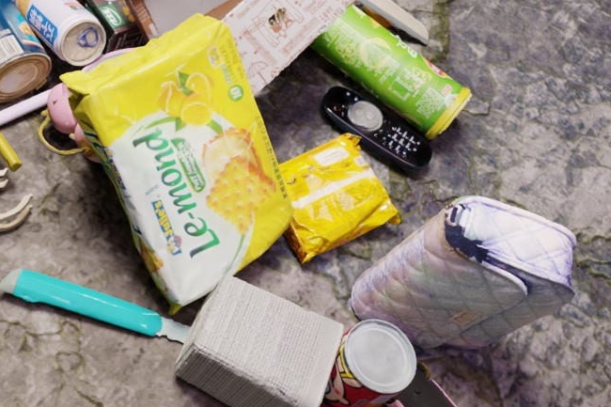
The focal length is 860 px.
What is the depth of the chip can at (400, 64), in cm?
98.7
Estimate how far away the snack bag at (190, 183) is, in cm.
78.2
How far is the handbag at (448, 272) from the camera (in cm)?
78.1
